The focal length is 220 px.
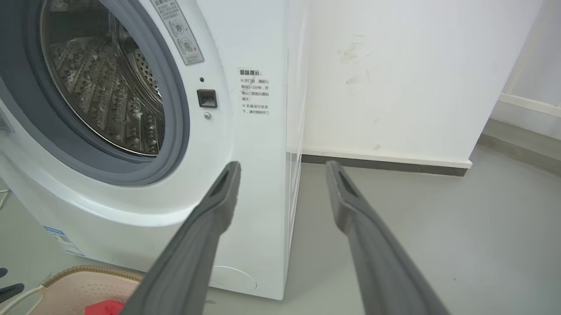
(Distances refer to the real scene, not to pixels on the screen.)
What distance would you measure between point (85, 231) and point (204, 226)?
587mm

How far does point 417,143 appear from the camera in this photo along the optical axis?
0.831 meters

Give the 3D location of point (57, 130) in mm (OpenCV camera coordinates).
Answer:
(-407, -45, 384)

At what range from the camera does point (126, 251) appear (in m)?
0.484

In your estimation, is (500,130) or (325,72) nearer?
(325,72)

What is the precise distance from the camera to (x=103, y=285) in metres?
0.428

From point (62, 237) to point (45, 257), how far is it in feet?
0.603

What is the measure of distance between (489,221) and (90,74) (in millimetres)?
1242

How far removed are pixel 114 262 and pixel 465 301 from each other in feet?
2.820

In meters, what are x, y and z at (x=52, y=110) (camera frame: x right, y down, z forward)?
(-0.421, -0.082, 0.388)

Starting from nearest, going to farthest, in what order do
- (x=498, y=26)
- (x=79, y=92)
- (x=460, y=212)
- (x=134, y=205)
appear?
(x=134, y=205), (x=79, y=92), (x=498, y=26), (x=460, y=212)

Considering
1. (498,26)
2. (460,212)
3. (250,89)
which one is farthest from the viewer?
(460,212)

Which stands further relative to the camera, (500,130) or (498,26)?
(500,130)

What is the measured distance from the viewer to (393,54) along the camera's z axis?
69.5cm

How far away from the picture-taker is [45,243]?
24.91 inches

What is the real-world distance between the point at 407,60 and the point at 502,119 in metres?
0.985

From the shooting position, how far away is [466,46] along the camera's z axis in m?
0.641

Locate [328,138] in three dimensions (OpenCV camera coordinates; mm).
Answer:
(205, -67, 900)

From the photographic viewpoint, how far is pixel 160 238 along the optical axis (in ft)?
1.380

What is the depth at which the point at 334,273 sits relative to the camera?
559 mm

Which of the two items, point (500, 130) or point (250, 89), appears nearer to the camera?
point (250, 89)

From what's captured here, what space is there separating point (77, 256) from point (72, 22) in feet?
1.993

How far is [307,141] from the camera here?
3.034 feet
